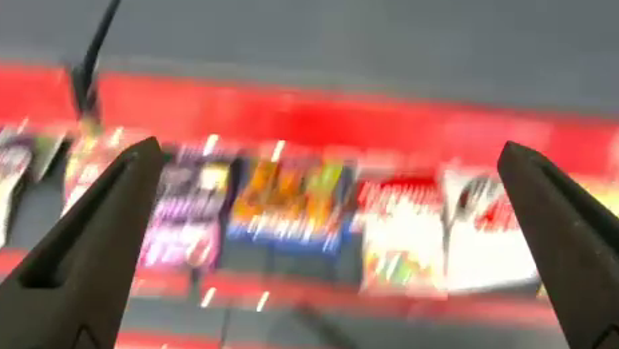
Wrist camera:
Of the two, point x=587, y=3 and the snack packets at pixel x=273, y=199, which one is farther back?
It would be the snack packets at pixel x=273, y=199.
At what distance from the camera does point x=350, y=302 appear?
I'd say 62.6 centimeters.
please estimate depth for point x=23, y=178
65.1 centimeters.
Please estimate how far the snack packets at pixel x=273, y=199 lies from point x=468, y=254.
approx 28.7 centimeters
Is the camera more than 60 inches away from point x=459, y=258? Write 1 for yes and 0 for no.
0
